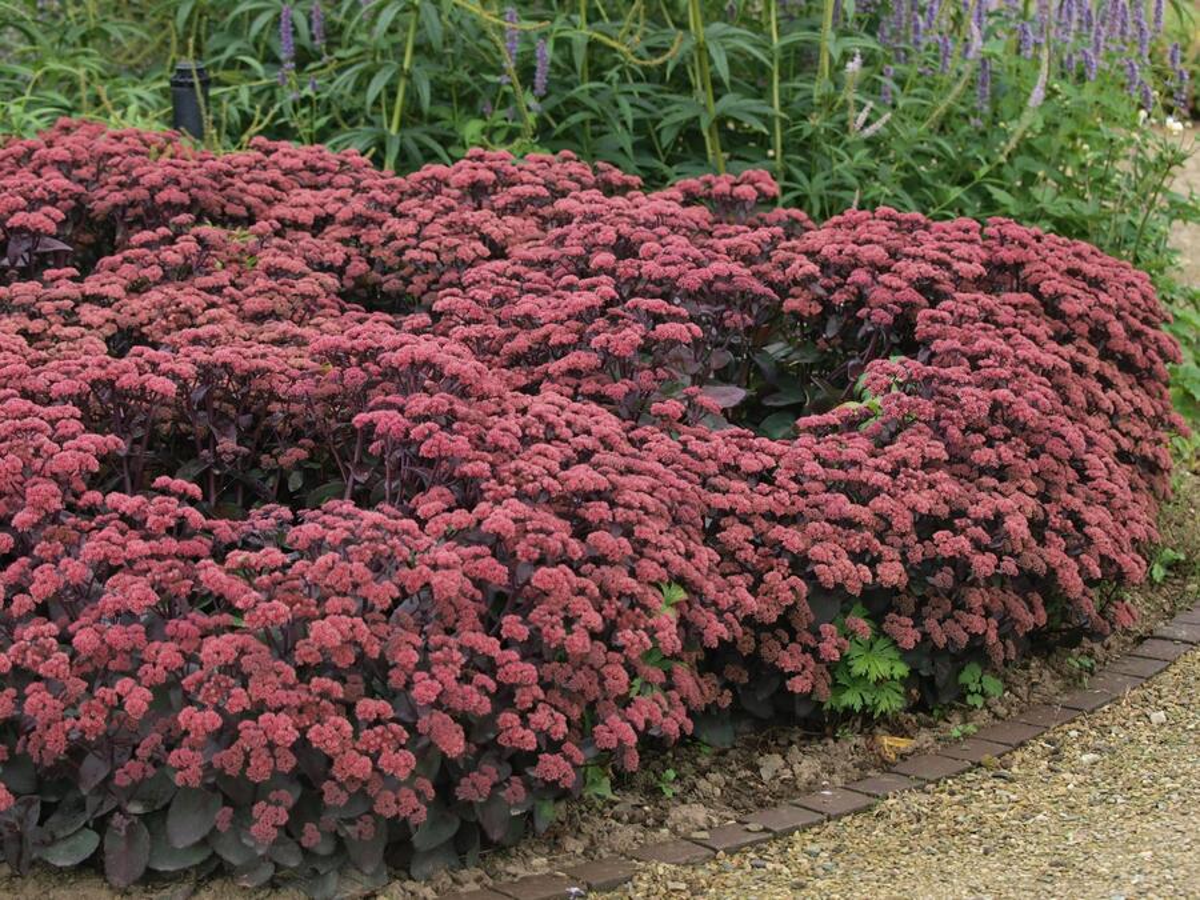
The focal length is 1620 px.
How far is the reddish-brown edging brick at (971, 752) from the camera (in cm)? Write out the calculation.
Edge pixels: (940, 754), (1011, 747)
Real size: about 18.8 cm
Size in the image = sqrt((1011 - 940)^2 + (754 - 747)^2) = 71 px
Depth = focal length * real size / size in the image = 1620 * 18.8 / 71 = 429.0 cm
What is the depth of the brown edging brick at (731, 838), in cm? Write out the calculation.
Edge pixels: (692, 838), (771, 835)
Real size: about 18.4 cm
Size in the image = sqrt((771 - 692)^2 + (838 - 835)^2) = 79 px
Depth = focal length * real size / size in the image = 1620 * 18.4 / 79 = 377.3 cm
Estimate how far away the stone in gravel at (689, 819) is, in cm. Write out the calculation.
Edge pixels: (666, 820), (712, 820)
Real size: about 10.9 cm
Size in the image = 712 - 666 = 46 px
Depth = focal length * real size / size in the image = 1620 * 10.9 / 46 = 383.9 cm
